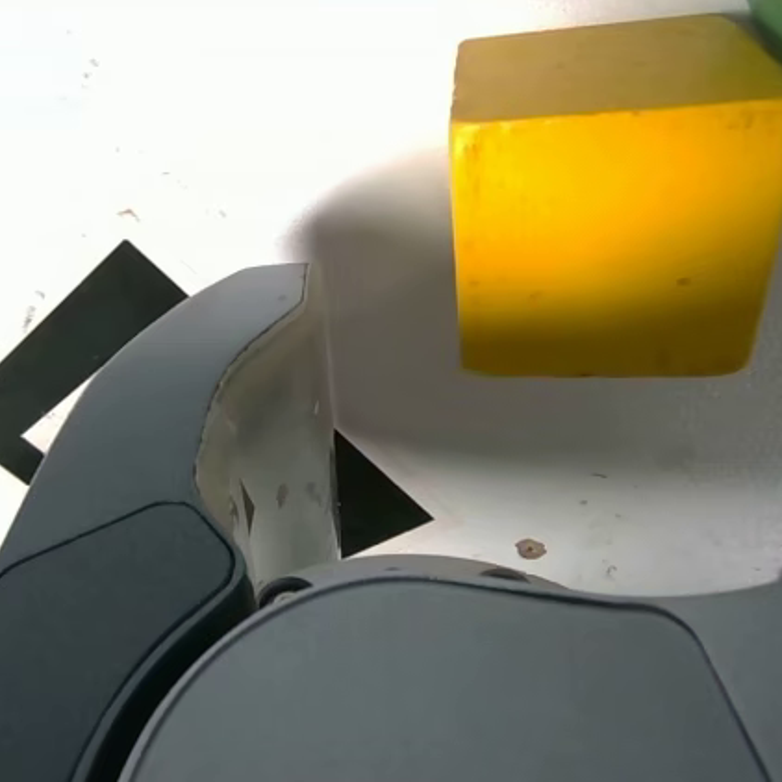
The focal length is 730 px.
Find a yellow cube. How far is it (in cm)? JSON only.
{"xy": [616, 199], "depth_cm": 9.1}
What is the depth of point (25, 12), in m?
0.13
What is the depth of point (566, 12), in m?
0.12
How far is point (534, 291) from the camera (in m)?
0.10
